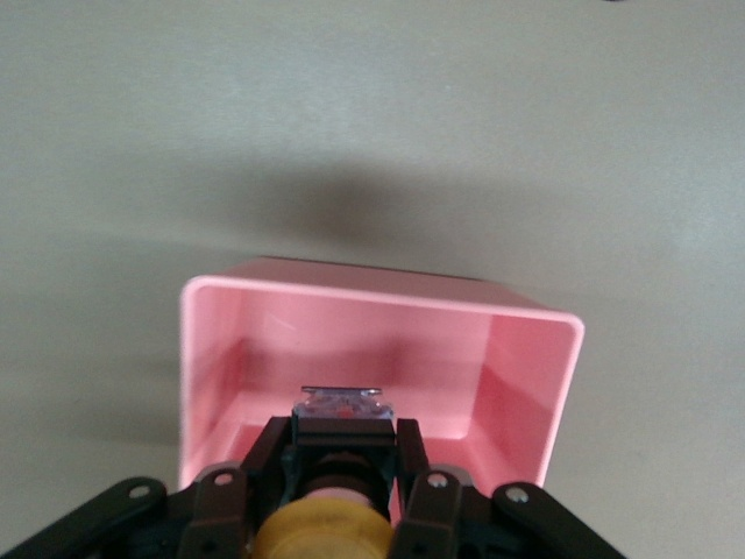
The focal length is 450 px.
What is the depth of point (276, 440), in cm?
14.1
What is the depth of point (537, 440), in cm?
18.9
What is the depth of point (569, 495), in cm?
27.9
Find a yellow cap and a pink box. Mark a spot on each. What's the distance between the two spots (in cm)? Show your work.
Yellow cap: pixel (319, 526), depth ≈ 10.5 cm
Pink box: pixel (467, 358), depth ≈ 24.6 cm
Gap in the image plane ≈ 6.5 cm
Depth gap = 24.6 - 10.5 = 14.1 cm
Straight-line distance = √(gap in the image plane² + depth gap²) = √(6.5² + 14.1²) = 15.5 cm
